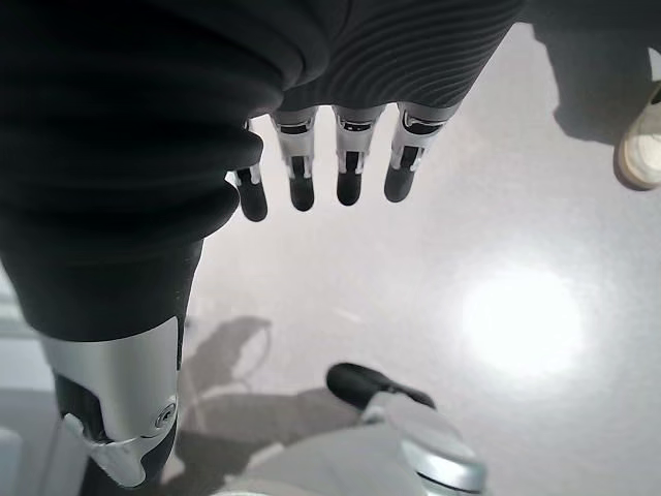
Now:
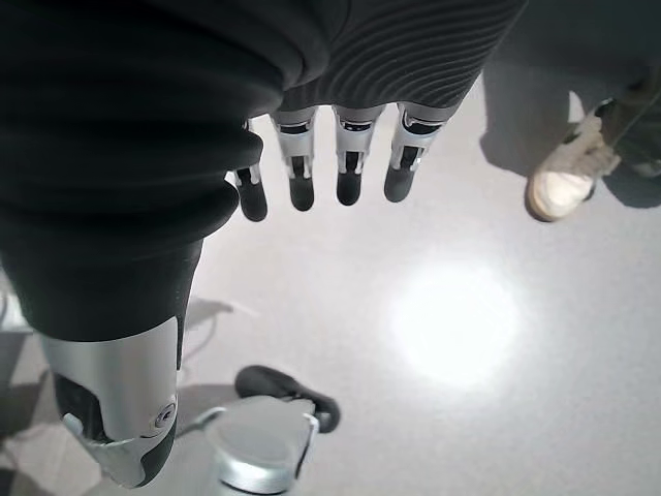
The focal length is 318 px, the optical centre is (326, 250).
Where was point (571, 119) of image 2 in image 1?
[655, 77]
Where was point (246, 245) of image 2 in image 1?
[321, 248]
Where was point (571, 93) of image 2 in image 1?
[650, 50]
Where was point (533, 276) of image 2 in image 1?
[634, 250]
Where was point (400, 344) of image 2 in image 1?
[490, 334]
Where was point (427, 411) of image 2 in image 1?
[529, 402]
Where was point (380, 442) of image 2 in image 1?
[481, 436]
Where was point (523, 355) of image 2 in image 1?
[632, 337]
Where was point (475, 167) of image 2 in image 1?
[551, 142]
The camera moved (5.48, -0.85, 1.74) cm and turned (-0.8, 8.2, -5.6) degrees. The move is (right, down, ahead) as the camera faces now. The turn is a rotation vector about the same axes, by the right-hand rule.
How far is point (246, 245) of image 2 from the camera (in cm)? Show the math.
In image 1: (321, 248)
Lens distortion: small
Corrected for the turn = (321, 248) rotated by (0.8, -8.2, 5.6) degrees = (276, 241)
Shift in x = 276 - 246 = 30 px
Pixels from centre = 276 - 326 = -50 px
Depth = (focal length * move right - pixels from centre * move ahead) / shift = (318 * 5.48 - (-50) * 1.74) / 30 = (1742.64 - (-87)) / 30 = 1829.64 / 30 = 61.0 cm
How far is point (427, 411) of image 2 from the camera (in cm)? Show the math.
In image 1: (529, 402)
Lens distortion: small
Corrected for the turn = (529, 402) rotated by (0.8, -8.2, 5.6) degrees = (455, 401)
Shift in x = 455 - 427 = 28 px
Pixels from centre = 455 - 326 = 129 px
Depth = (focal length * move right - pixels from centre * move ahead) / shift = (318 * 5.48 - 129 * 1.74) / 28 = (1742.64 - 224.46) / 28 = 1518.18 / 28 = 54.2 cm
